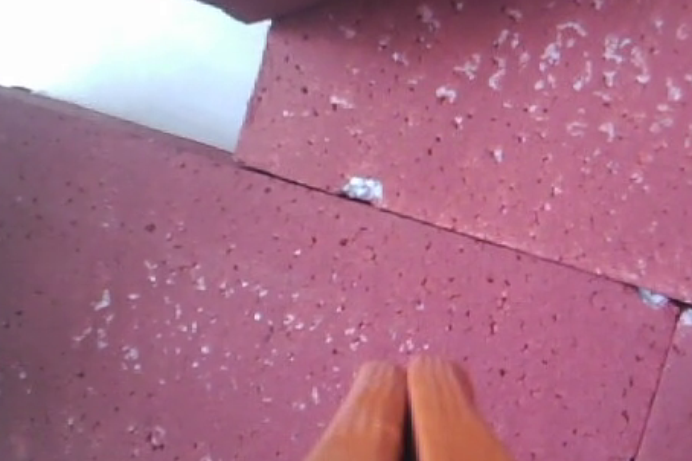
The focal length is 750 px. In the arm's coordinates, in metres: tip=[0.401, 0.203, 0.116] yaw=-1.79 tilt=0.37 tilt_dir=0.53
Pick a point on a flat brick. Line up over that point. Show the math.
Flat brick: pixel (235, 341)
Spot straight below the gripper: (487, 310)
Gap right in the picture ≈ -0.071 m
Gap up in the picture ≈ -0.013 m
Picture right, in the arm's axes = (cos(yaw), sin(yaw)) = (cos(-1.79), sin(-1.79)) = (-0.217, -0.976)
Picture up, in the arm's axes = (-sin(yaw), cos(yaw)) = (0.976, -0.217)
Move = gap right * picture right + gap up * picture up = -0.071 * (-0.217, -0.976) + (-0.013) * (0.976, -0.217) = (0.003, 0.072) m
Target = tip + move = (0.401, 0.203) + (0.003, 0.072) = (0.404, 0.275) m
Distance to move = sqrt(0.003^2 + 0.072^2) = 0.072 m
Lined up before the move (within 0.02 m)? 0.072 >= 0.02, so no
